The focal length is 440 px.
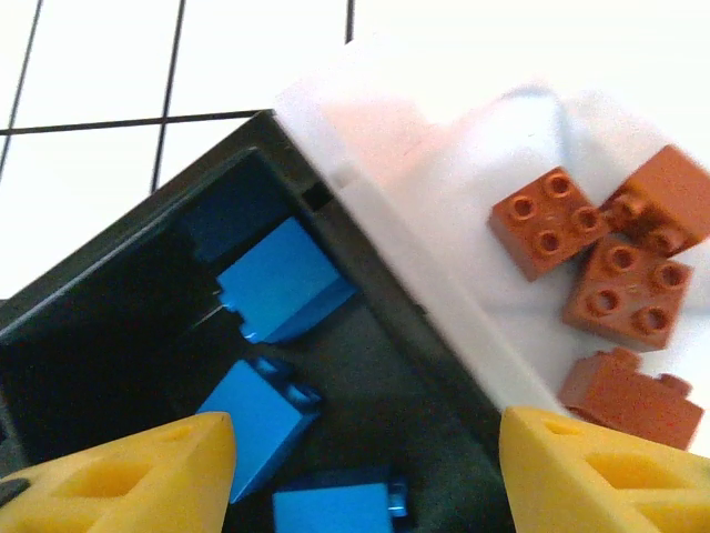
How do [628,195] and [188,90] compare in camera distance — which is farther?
[188,90]

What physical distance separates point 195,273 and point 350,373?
7.4cm

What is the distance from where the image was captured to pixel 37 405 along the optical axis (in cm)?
13.1

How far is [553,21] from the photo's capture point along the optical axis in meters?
0.21

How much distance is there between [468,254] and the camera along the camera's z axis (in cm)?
18.8

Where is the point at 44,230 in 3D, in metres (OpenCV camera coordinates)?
(-0.165, -0.022, 0.232)

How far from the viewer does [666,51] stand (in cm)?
19.3

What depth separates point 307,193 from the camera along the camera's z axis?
122 millimetres

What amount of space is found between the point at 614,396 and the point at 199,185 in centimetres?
14.7

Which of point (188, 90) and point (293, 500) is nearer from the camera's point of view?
point (293, 500)

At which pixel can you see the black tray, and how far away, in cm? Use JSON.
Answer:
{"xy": [89, 378], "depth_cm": 15.0}

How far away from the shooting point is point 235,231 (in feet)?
0.52

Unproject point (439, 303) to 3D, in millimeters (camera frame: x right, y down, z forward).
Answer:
(21, 8, 109)

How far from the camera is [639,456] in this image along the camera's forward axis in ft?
0.23

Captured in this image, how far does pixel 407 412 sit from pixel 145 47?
0.796ft

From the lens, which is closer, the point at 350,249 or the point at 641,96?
the point at 350,249

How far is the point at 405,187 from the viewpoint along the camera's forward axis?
0.20 m

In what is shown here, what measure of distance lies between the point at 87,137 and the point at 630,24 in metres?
0.28
